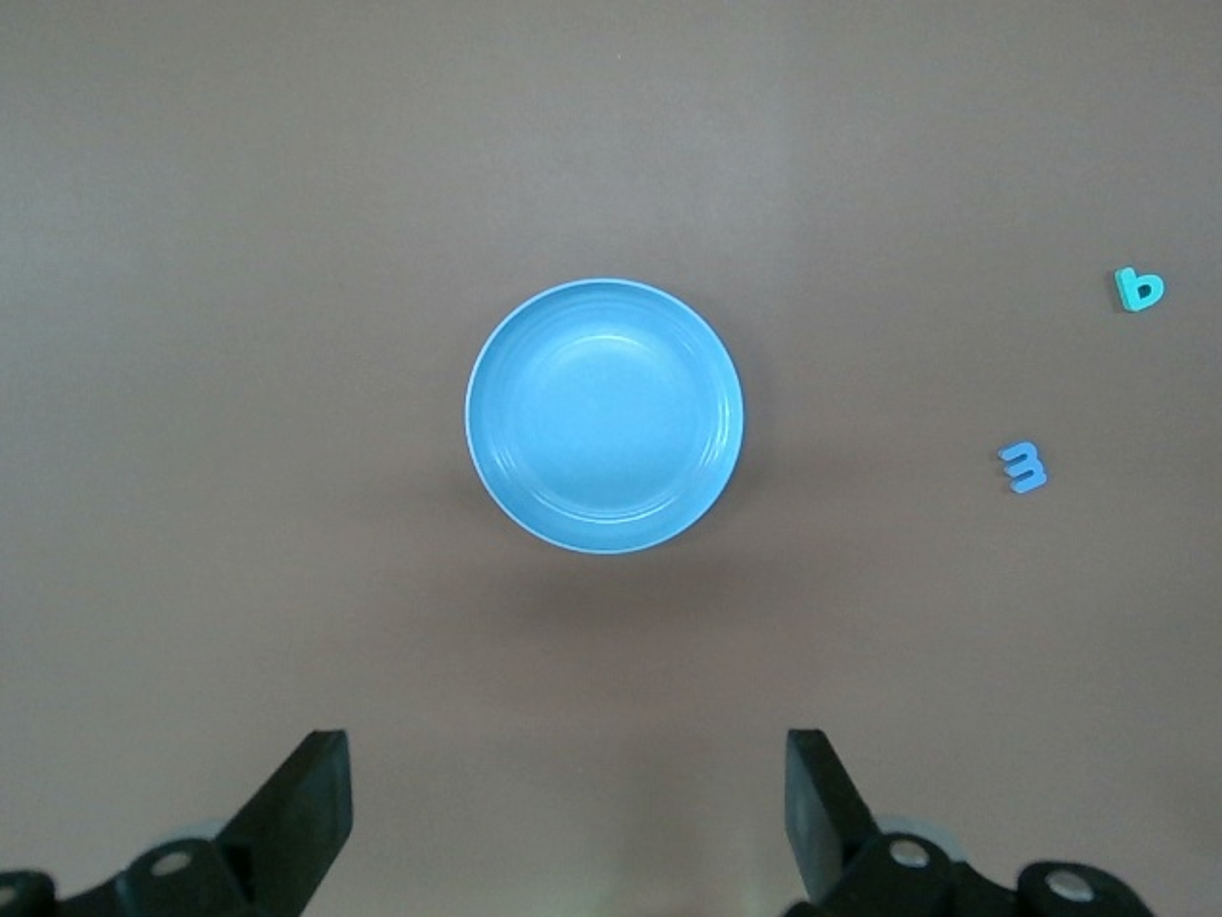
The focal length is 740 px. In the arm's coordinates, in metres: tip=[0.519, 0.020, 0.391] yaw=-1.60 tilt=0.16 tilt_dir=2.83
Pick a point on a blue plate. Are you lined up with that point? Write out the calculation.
Blue plate: at (604, 396)
Going straight down, the gripper lands at: (626, 422)
Offset right in the image ~ -0.016 m
Offset up in the image ~ 0.019 m
Image right, in the arm's axes = (cos(yaw), sin(yaw)) = (cos(-1.60), sin(-1.60)) = (-0.029, -1.000)
Image up, in the arm's axes = (-sin(yaw), cos(yaw)) = (1.000, -0.029)
Move = offset right * image right + offset up * image up = -0.016 * (-0.029, -1.000) + 0.019 * (1.000, -0.029) = (0.019, 0.015) m
Target = tip + move = (0.519, 0.020) + (0.019, 0.015) = (0.538, 0.035) m
Distance to move = sqrt(0.019**2 + 0.015**2) = 0.024 m
Lined up (within 0.02 m)? 0.024 >= 0.02, so no
